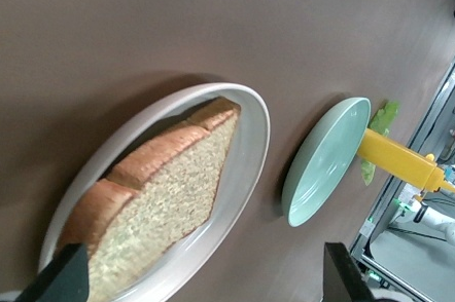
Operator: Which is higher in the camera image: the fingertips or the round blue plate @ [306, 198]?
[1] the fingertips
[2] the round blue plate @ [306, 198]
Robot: 2
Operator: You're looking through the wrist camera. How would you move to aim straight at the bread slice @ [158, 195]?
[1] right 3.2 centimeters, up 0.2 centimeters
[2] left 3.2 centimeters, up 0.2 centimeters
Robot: 2
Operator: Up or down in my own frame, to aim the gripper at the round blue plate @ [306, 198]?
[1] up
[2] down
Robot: 2
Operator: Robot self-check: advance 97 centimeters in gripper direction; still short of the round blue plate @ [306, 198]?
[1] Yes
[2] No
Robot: 2
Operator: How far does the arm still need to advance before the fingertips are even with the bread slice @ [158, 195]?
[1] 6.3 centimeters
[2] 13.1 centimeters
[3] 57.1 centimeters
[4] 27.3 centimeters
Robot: 1
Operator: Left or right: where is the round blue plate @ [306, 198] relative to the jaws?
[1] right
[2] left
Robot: 1
